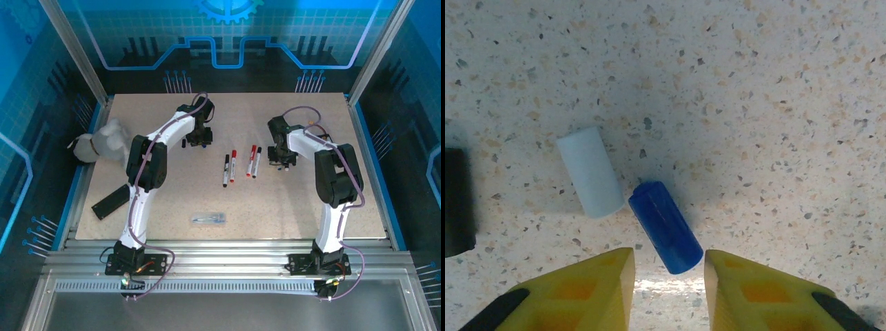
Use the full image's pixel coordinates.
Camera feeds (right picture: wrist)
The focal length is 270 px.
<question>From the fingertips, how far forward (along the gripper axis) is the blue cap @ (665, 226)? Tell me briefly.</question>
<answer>Still 11 millimetres.</answer>
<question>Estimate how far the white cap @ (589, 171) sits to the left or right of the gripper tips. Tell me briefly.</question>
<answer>Estimate: 28 millimetres to the left.</answer>
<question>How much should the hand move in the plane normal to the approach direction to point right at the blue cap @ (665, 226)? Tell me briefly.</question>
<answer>It needs 1 millimetre to the left and 7 millimetres up.</answer>
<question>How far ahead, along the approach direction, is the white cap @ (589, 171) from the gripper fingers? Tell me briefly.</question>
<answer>About 15 millimetres, forward only.</answer>
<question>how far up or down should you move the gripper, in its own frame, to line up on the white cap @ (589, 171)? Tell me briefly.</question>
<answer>You need 28 millimetres up.</answer>
